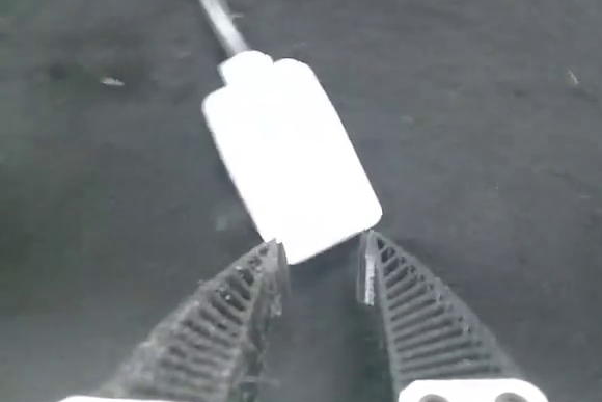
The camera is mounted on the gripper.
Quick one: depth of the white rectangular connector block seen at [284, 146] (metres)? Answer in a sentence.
Seen from the camera, the white rectangular connector block seen at [284, 146] lies at a depth of 0.137 metres.

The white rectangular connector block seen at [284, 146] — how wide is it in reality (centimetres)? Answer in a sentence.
For the white rectangular connector block seen at [284, 146], the width is 3.6 centimetres.

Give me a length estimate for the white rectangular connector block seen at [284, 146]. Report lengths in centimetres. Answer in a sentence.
The longest side of the white rectangular connector block seen at [284, 146] is approximately 6.2 centimetres.

